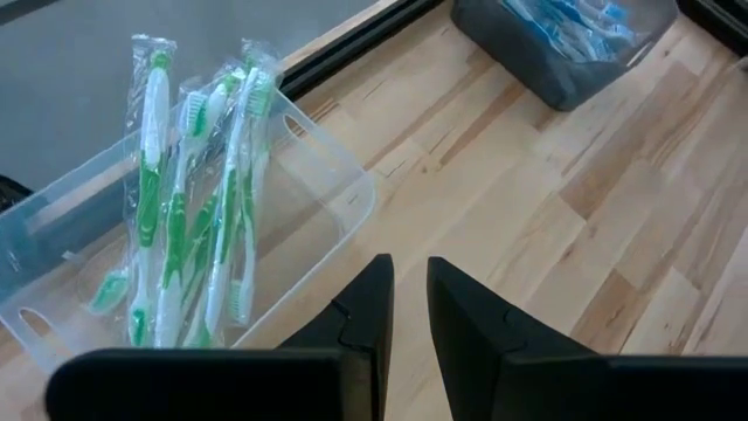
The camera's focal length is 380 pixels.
My fingers need to get to the green-accented toothbrush near column 154, row 130. Left or right, up or down, forward or back, by how much each? Tell me briefly.
=> 14.6 cm to the left, 2.5 cm up and 13.7 cm forward in the hand's frame.
Align with the green accent near column 149, row 204: left or right? Tell me briefly.
=> Left!
how far do the fingers have to go forward to get to the green accent near column 149, row 204
Tell me briefly.
=> Approx. 12.7 cm.
